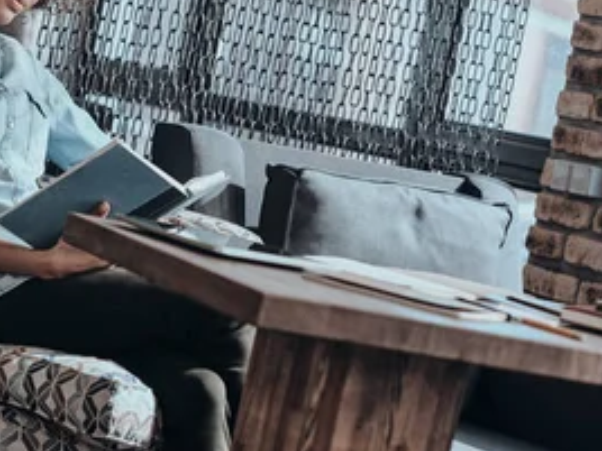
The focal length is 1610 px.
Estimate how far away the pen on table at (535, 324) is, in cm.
199.6
